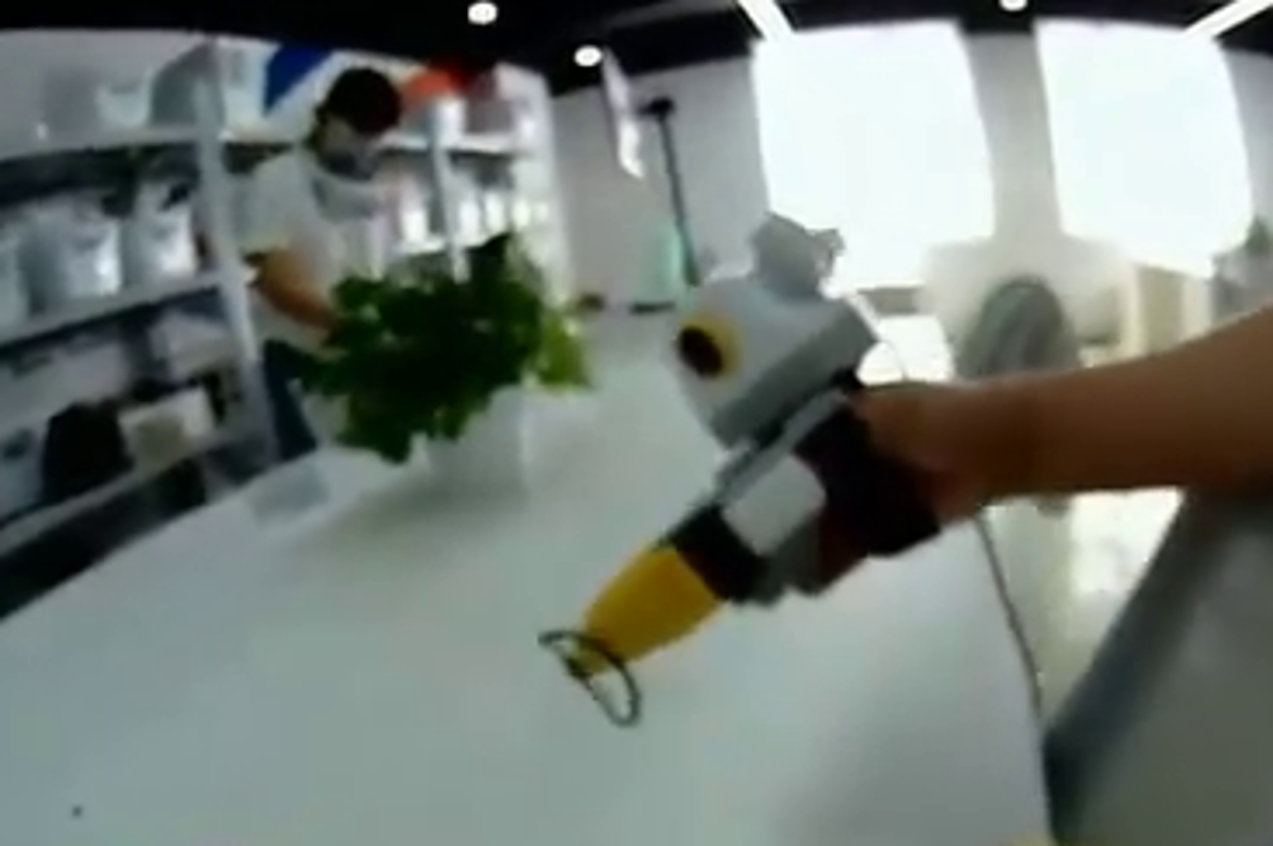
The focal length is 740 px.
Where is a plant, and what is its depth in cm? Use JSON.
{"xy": [428, 341], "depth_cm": 81.6}
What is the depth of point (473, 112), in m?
3.69
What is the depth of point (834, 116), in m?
4.42
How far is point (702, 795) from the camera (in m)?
0.37
